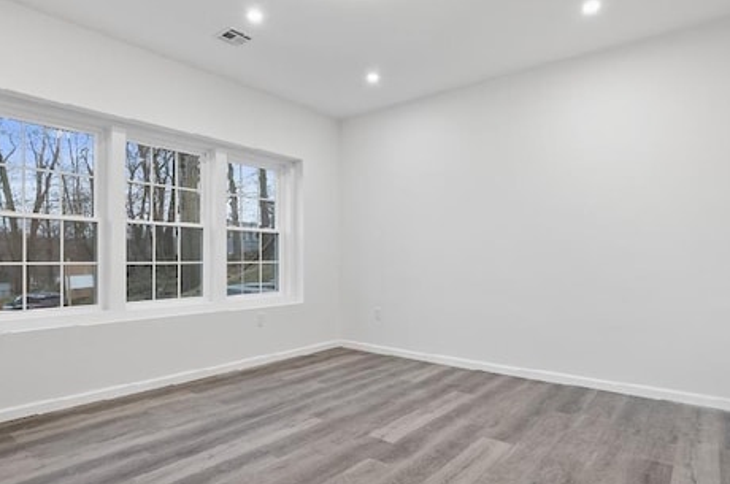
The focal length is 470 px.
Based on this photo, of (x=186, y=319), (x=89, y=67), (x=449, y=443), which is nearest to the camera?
(x=449, y=443)

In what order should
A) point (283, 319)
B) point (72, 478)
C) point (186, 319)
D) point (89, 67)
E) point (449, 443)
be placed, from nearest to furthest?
point (72, 478) < point (449, 443) < point (89, 67) < point (186, 319) < point (283, 319)

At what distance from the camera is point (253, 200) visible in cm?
491

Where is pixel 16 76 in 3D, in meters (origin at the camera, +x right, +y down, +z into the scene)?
(-2.33, -1.10, 2.93)

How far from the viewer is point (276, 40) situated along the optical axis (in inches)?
143

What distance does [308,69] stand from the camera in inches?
165

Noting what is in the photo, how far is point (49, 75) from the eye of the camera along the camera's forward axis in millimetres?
3092

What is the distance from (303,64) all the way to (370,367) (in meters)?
2.87

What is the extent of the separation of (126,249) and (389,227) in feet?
9.02

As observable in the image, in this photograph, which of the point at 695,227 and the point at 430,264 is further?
the point at 430,264

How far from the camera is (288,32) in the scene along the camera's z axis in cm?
351

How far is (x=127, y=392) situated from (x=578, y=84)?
4.44 m

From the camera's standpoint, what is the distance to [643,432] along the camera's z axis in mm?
3051

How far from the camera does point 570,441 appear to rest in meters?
2.86

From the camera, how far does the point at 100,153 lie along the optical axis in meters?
3.59

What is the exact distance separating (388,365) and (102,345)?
8.59ft

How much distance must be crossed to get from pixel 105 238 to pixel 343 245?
276 cm

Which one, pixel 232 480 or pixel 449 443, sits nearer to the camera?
pixel 232 480

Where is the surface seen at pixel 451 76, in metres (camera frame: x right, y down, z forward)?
(0.78, -1.54, 4.53)

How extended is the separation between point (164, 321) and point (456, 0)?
3.23 metres

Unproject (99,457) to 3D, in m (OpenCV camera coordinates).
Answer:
(-1.44, 1.17, 2.35)

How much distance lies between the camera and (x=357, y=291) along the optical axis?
5.49 m

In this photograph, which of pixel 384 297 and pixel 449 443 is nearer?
pixel 449 443
